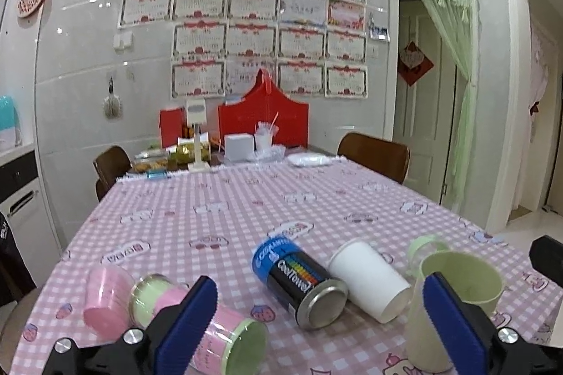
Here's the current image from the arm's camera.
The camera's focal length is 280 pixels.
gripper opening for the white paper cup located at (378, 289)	59 millimetres
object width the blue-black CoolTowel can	60 millimetres
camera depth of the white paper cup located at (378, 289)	282 millimetres
